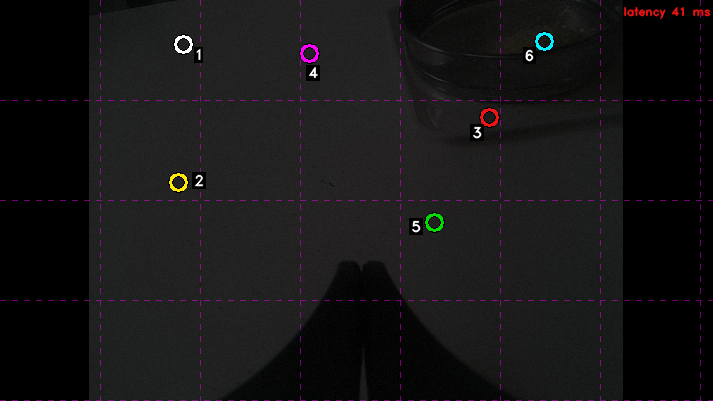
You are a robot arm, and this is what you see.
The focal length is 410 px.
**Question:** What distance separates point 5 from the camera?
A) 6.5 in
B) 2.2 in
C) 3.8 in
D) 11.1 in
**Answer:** D

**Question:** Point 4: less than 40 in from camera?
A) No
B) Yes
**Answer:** B

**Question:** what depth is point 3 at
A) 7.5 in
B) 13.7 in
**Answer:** B

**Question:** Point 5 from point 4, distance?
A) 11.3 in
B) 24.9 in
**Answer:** A

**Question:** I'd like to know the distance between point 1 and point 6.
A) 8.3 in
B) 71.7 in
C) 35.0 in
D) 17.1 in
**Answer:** D

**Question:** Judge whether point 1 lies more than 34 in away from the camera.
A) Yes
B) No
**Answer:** B

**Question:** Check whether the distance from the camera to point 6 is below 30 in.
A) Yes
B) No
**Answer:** A

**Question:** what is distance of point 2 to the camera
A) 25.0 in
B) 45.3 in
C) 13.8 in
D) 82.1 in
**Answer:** C

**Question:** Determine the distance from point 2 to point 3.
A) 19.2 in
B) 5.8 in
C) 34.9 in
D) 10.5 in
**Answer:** D

